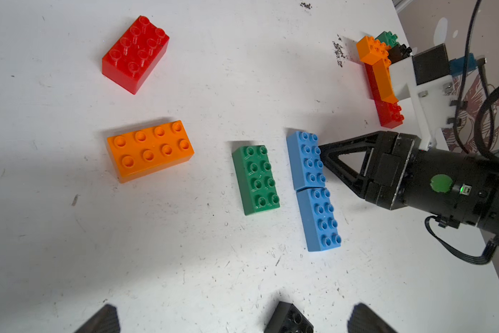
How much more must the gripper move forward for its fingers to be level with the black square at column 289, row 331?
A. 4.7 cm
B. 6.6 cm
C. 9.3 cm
B. 6.6 cm
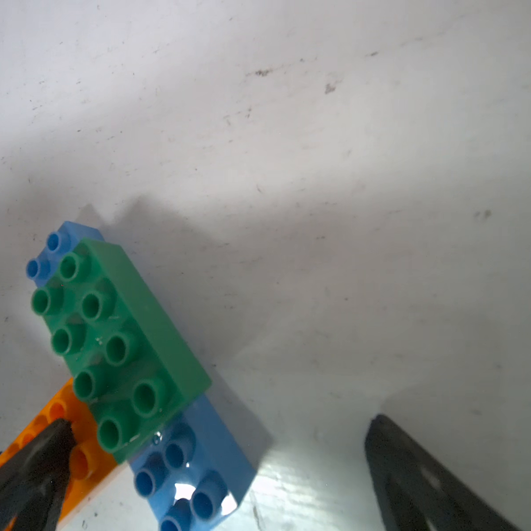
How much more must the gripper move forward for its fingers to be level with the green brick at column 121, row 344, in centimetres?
1.2 cm
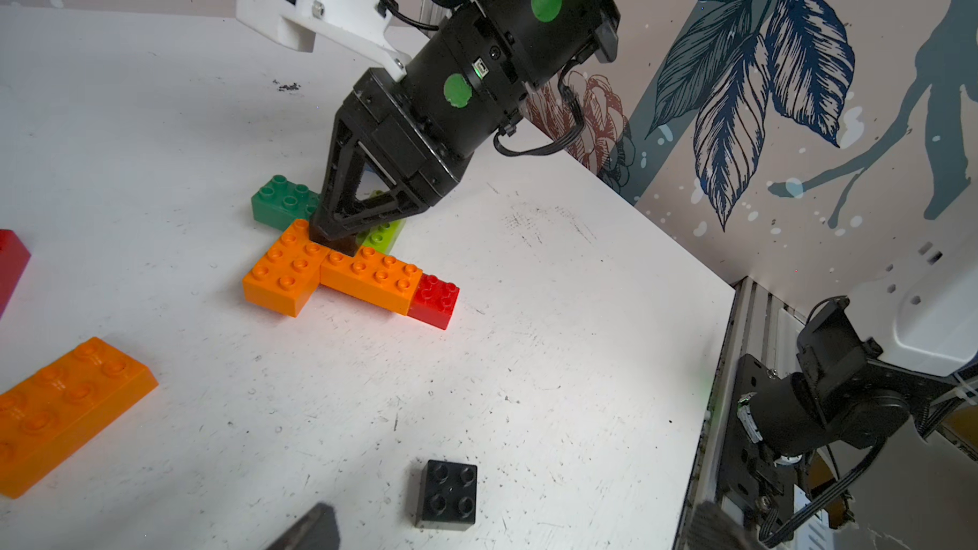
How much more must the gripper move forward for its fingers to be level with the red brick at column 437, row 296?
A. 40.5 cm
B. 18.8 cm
B. 18.8 cm
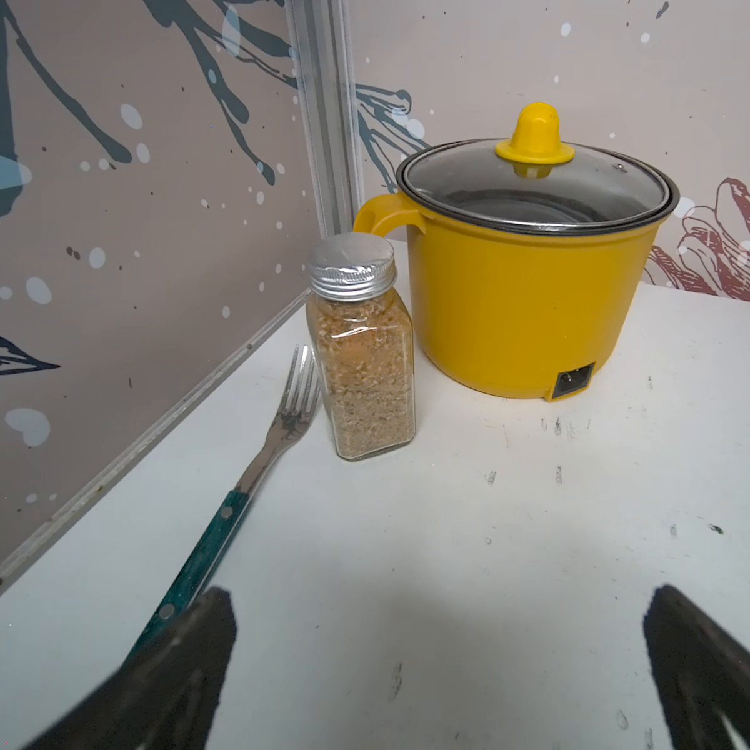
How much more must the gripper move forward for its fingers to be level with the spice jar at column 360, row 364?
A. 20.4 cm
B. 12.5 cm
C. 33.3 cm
B. 12.5 cm
